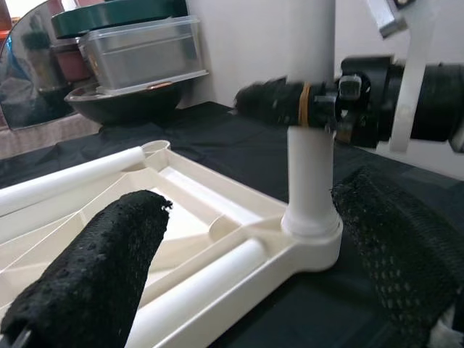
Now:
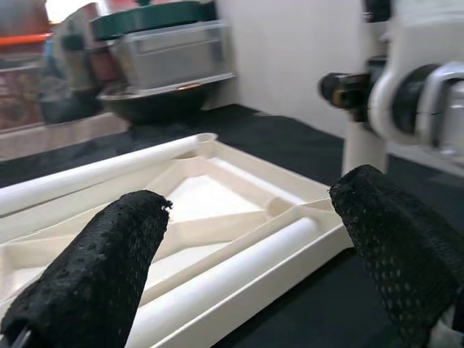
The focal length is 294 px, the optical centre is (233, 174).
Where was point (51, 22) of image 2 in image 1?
[11, 18]
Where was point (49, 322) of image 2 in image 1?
on the gripper
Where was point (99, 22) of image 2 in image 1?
[62, 18]
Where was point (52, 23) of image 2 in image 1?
[12, 19]
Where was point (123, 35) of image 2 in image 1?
[88, 32]
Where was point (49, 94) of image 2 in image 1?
[13, 96]
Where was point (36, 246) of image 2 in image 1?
out of view
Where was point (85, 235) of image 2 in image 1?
on the gripper
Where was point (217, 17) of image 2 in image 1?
[188, 13]
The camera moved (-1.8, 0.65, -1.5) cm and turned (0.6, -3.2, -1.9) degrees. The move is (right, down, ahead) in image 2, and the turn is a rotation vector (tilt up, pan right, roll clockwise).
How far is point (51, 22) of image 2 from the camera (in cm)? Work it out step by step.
In image 1: (11, 18)
Lens distortion: small
Corrected for the turn = (11, 18) rotated by (-0.6, 3.2, 1.9) degrees = (42, 21)
Parallax in x = 42 − 51 = -9 px, too small to triangulate
Depth by eye ≈ 90.9 cm
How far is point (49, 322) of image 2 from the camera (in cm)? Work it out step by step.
In image 1: it moves with the camera, so can't triangulate
Depth by eye ≈ 5.3 cm
